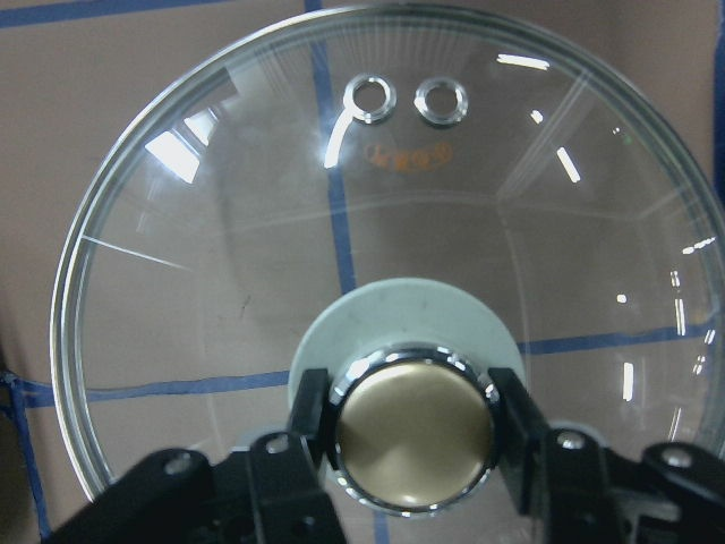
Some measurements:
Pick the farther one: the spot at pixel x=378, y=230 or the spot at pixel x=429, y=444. The spot at pixel x=378, y=230
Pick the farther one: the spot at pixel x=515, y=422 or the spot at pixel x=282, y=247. The spot at pixel x=282, y=247
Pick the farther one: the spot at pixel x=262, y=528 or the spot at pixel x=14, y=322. The spot at pixel x=14, y=322
